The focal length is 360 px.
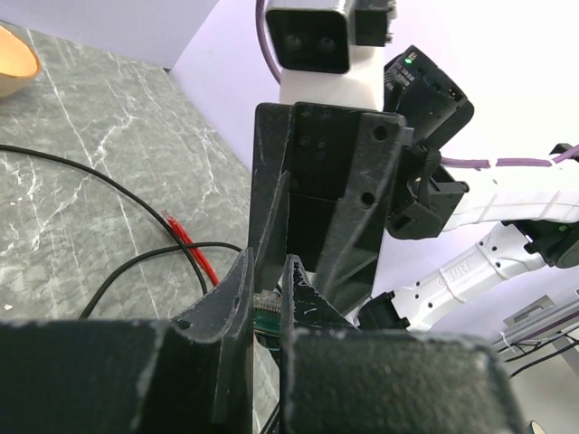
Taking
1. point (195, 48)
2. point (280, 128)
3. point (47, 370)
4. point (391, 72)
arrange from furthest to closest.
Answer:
point (195, 48), point (391, 72), point (280, 128), point (47, 370)

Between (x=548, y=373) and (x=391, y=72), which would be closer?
(x=391, y=72)

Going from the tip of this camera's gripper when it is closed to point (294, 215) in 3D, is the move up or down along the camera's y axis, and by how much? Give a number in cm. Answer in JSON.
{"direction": "up", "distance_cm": 2.0}

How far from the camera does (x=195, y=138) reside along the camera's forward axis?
0.754m

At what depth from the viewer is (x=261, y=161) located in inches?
7.36

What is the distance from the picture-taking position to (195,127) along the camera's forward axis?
79.3 cm

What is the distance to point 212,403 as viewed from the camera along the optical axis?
53 mm

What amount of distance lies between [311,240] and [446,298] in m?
0.352

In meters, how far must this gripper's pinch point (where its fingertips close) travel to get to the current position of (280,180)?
0.051

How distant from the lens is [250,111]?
860mm

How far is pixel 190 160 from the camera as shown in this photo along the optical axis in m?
0.682

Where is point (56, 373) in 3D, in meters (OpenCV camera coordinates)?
(-0.021, 0.014, 0.031)

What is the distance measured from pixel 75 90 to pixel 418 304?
62.4 cm

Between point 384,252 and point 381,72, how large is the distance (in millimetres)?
677

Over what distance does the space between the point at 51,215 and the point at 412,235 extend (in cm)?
38.1

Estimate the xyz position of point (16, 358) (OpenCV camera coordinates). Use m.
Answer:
(-0.025, 0.013, 0.032)

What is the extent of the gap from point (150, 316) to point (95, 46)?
600mm

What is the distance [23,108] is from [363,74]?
0.485 metres

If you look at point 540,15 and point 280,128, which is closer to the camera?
point 280,128

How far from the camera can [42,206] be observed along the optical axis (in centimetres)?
38.9

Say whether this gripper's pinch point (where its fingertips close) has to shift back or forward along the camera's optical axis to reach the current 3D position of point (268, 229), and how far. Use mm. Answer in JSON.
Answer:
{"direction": "forward", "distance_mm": 24}

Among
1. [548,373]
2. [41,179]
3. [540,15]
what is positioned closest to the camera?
[41,179]

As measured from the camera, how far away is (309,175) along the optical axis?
201mm

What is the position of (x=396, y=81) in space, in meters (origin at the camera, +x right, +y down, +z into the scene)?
(0.074, -0.095, 0.242)

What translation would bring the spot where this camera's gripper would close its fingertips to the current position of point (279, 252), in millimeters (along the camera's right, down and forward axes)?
(1, 0, 43)

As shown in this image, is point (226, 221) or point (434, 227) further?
point (226, 221)

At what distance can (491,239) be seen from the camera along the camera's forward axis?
463 mm
